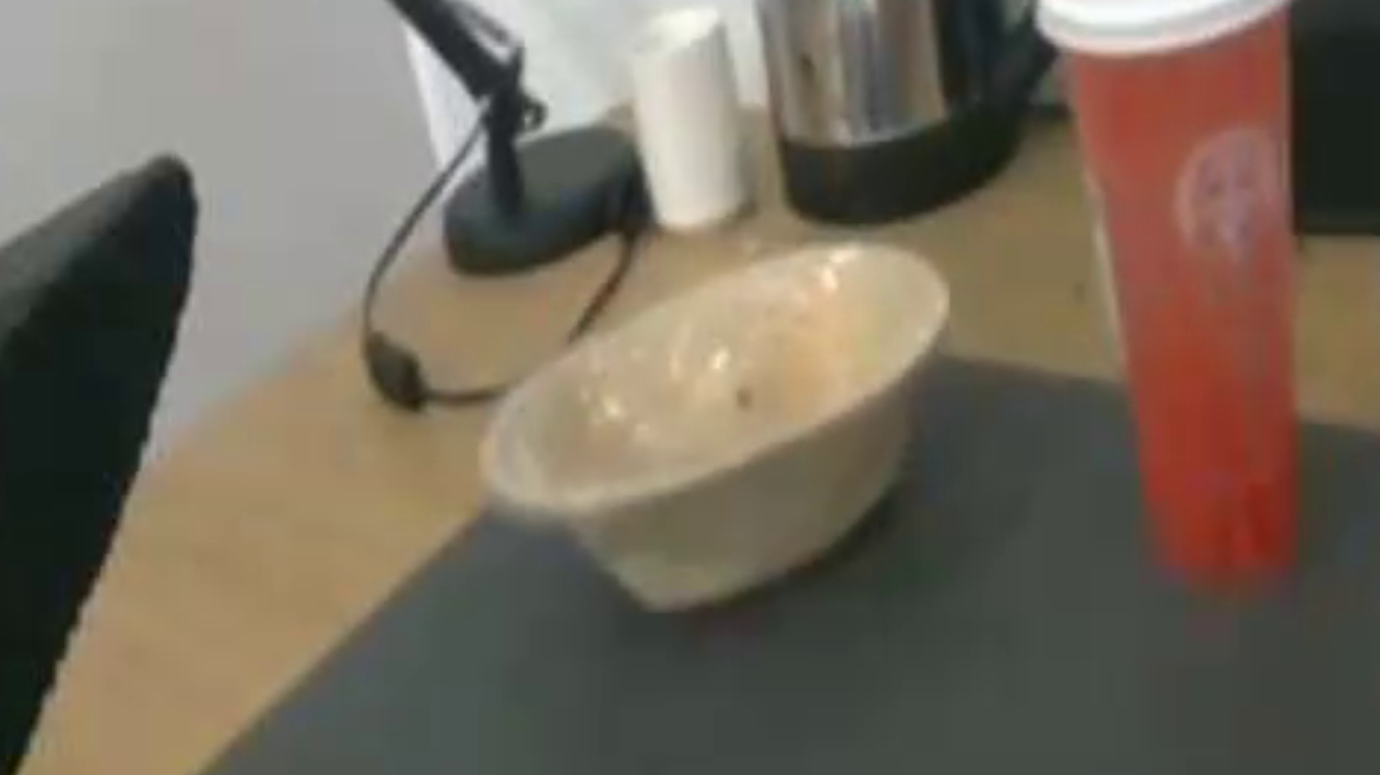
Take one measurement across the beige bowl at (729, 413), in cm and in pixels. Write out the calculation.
Actual size: about 12.9 cm
Opposite edges: (673, 302), (803, 560)
Apparent size = sqrt((803 - 673)^2 + (560 - 302)^2) = 289 px
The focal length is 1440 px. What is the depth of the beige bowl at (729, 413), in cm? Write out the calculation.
Distance from the camera = focal length * actual size / apparent size = 1440 * 12.9 / 289 = 64.3 cm
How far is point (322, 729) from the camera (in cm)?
62.3
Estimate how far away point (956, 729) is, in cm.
52.3
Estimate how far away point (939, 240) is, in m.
0.85
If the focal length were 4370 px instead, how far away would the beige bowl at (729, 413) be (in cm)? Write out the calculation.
Distance from the camera = focal length * actual size / apparent size = 4370 * 12.9 / 289 = 195.1 cm
